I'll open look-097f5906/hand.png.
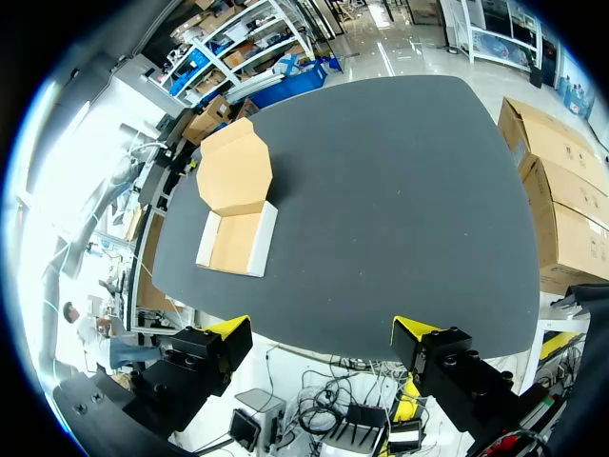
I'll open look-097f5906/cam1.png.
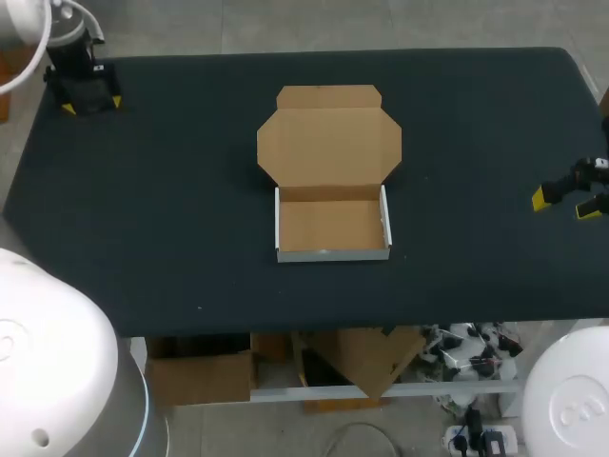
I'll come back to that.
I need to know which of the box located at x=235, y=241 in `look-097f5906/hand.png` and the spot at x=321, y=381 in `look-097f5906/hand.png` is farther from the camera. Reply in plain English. The farther one is the spot at x=321, y=381 in `look-097f5906/hand.png`.
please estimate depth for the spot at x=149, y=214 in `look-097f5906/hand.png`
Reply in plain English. Roughly 109.3 centimetres.
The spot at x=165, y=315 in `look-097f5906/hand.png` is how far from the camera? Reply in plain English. Its depth is about 166.6 centimetres.
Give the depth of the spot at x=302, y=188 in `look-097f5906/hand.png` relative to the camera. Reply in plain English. Depth: 40.5 centimetres.
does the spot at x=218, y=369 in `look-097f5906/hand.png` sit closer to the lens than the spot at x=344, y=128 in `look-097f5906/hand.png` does yes
